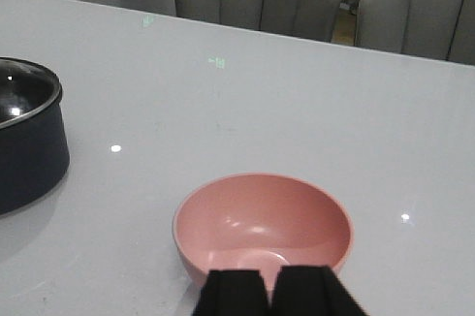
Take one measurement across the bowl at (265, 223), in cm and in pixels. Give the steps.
Physical span ≈ 13.4 cm
Opposite edges: (172, 225), (352, 238)
Span in the image = sqrt((352 - 172)^2 + (238 - 225)^2) = 180 px
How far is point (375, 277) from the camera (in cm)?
39.3
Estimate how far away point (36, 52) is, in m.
0.77
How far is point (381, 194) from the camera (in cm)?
49.3
